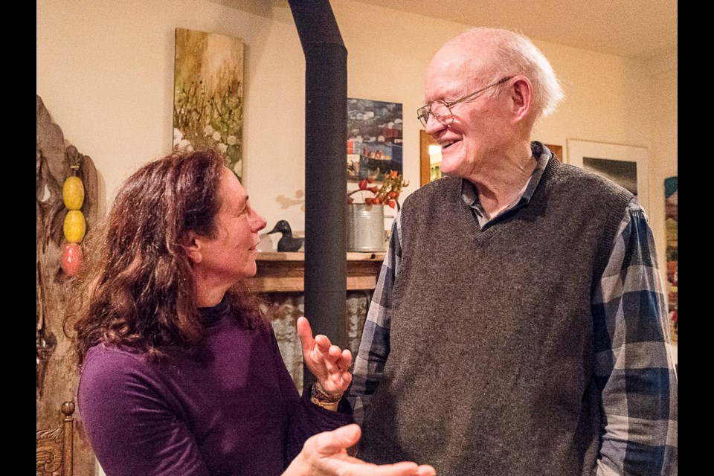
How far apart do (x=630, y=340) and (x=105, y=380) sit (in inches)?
30.7

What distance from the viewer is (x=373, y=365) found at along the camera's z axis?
1.06m

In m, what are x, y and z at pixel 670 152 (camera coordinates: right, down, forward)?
(1.78, -0.48, 3.02)

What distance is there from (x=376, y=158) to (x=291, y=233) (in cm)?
59

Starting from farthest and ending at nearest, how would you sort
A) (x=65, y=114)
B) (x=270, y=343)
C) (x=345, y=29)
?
(x=345, y=29)
(x=65, y=114)
(x=270, y=343)

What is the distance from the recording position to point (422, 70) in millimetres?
2604

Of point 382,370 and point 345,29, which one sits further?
point 345,29

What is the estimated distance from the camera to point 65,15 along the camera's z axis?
6.33ft

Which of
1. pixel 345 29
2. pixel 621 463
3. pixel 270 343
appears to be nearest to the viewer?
pixel 621 463

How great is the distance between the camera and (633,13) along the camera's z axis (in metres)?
2.47

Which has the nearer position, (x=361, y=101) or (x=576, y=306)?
(x=576, y=306)

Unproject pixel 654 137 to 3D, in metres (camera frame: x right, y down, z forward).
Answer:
(1.72, -0.58, 3.07)

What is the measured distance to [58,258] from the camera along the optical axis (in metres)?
1.83

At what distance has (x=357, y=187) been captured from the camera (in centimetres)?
245

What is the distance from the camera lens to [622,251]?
804 millimetres

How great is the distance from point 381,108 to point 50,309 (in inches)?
62.7

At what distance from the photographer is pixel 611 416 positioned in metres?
0.81

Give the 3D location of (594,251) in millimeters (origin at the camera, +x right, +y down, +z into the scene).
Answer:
(366, 21, 820)

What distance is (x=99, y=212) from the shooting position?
6.42 feet

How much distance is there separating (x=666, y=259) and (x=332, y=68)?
2138 mm

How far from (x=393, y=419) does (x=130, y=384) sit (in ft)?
1.48

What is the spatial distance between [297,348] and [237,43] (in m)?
1.29

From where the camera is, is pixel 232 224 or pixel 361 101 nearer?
pixel 232 224
